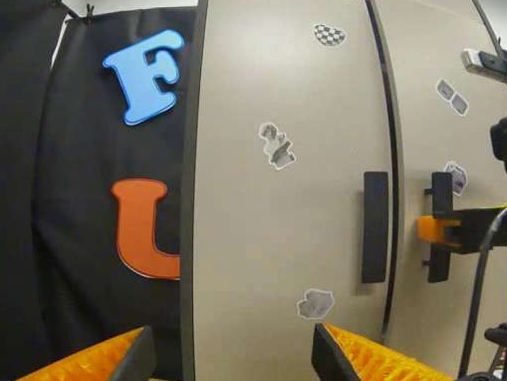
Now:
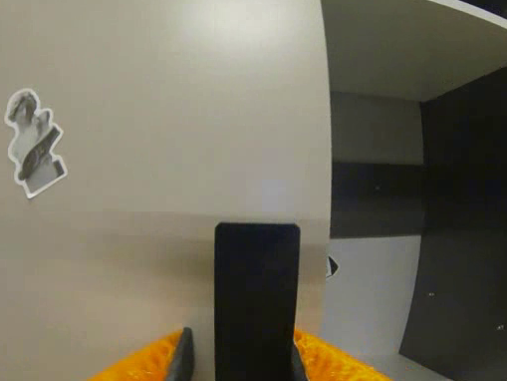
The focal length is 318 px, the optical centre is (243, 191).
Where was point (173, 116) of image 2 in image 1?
[338, 140]
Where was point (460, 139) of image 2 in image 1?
hidden
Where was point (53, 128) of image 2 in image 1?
[288, 142]
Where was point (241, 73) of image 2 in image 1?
[359, 125]
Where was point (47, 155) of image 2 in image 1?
[286, 152]
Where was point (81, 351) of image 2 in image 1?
[294, 240]
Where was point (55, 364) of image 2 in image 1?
[276, 251]
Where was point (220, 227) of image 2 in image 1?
[366, 175]
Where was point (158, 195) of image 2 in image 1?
[334, 169]
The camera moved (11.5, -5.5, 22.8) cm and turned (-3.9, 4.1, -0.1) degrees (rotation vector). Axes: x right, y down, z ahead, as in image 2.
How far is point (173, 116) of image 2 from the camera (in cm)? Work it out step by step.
In image 1: (338, 140)
Lens distortion: too large to triangulate
Depth by eye ≈ 13.1 cm
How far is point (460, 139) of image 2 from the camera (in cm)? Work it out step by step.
In image 1: hidden, so can't triangulate
Depth by eye ≈ 32.1 cm
